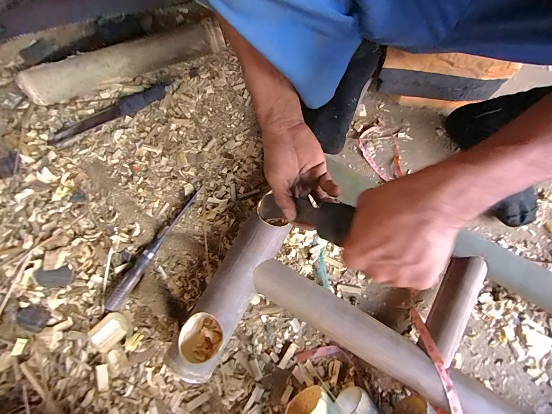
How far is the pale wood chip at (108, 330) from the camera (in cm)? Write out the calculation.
Endpoints: (93, 346), (125, 316)
Physical size ≈ 7.5 cm
Size in the image = √((125 − 93)² + (346 − 316)²) = 44 px
Focal length ≈ 260 px
Depth = focal length × physical size ÷ size in the image = 260 × 7.5 ÷ 44 = 44.3 cm
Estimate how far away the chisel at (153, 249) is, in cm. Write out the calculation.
Endpoints: (194, 191), (107, 313)
Physical size ≈ 26.9 cm
Size in the image = √((194 − 107)² + (313 − 191)²) = 150 px
Depth = focal length × physical size ÷ size in the image = 260 × 26.9 ÷ 150 = 46.6 cm
